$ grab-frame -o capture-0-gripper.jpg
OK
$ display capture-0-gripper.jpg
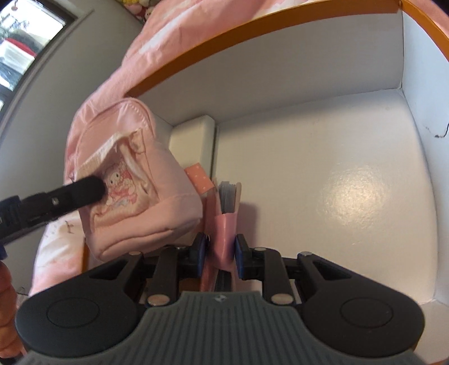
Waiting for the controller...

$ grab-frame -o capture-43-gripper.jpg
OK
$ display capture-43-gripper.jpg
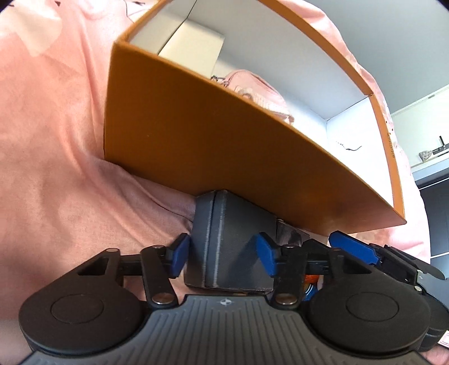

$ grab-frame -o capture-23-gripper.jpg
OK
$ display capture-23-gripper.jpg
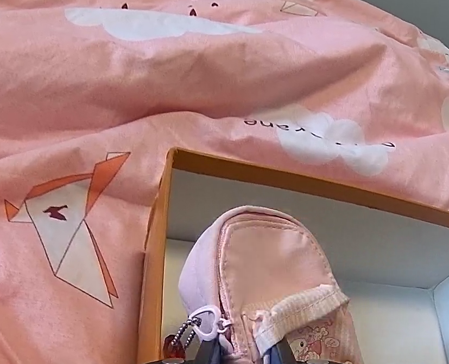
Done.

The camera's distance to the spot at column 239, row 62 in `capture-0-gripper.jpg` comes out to 166 mm.
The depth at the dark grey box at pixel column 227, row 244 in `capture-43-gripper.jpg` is 135 mm.
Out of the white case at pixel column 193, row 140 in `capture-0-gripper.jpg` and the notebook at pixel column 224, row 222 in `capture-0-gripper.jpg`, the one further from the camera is the white case.
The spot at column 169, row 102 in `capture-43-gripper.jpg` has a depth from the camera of 80 mm.
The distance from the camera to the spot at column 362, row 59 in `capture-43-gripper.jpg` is 1442 mm.
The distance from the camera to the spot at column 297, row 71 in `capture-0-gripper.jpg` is 165 mm.
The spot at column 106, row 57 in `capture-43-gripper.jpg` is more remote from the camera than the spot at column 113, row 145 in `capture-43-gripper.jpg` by 26 mm.
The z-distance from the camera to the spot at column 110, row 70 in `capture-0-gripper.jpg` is 1236 mm.
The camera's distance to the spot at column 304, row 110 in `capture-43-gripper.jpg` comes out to 314 mm.
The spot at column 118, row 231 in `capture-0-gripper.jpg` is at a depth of 115 mm.
